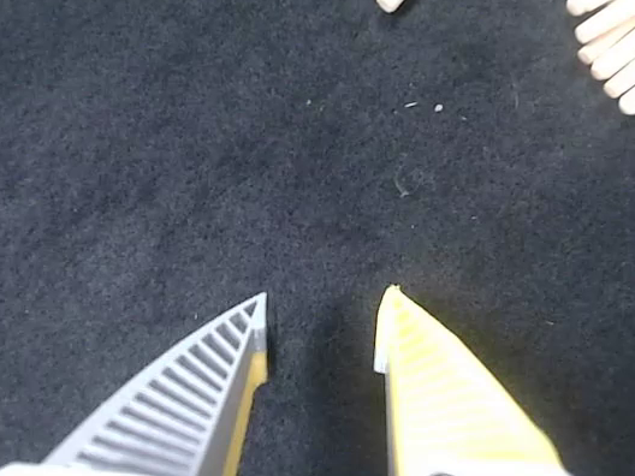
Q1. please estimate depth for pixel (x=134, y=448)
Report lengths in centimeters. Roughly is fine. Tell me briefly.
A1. In camera coordinates, pixel (x=134, y=448) has a depth of 8 cm.

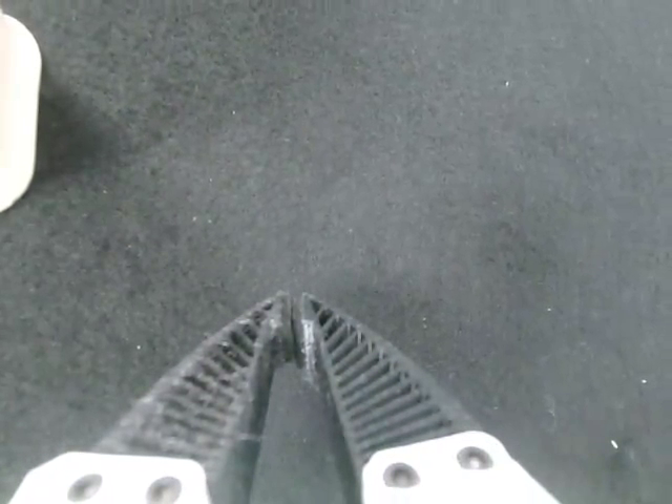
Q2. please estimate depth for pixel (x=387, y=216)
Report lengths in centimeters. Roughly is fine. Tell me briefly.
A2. In camera coordinates, pixel (x=387, y=216) has a depth of 17 cm.

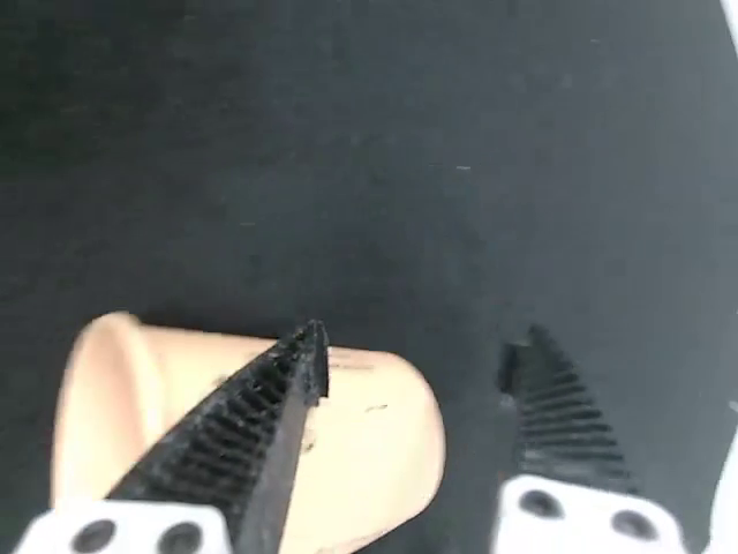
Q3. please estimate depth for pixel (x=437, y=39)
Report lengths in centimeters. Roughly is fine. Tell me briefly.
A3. In camera coordinates, pixel (x=437, y=39) has a depth of 19 cm.

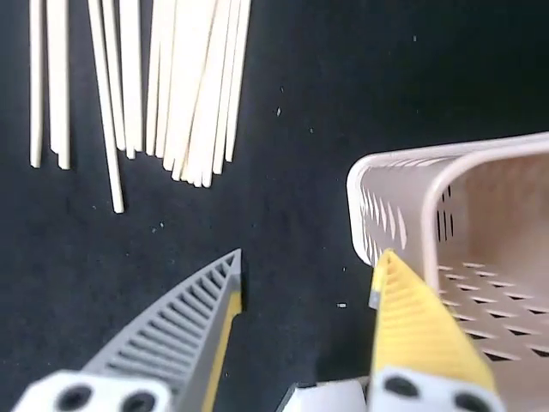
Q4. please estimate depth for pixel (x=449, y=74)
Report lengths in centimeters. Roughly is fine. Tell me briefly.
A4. In camera coordinates, pixel (x=449, y=74) has a depth of 24 cm.

